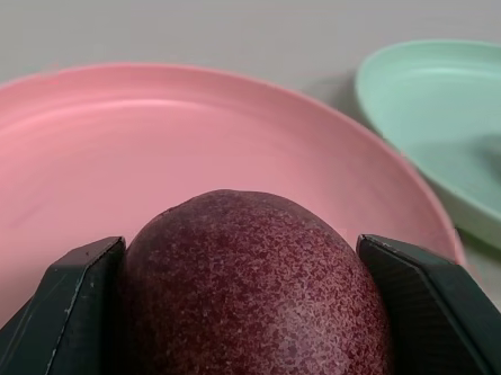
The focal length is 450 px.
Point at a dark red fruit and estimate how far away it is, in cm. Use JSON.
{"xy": [253, 357], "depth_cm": 6.8}
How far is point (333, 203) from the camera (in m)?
0.182
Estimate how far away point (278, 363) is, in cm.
6.8
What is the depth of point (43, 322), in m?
0.066
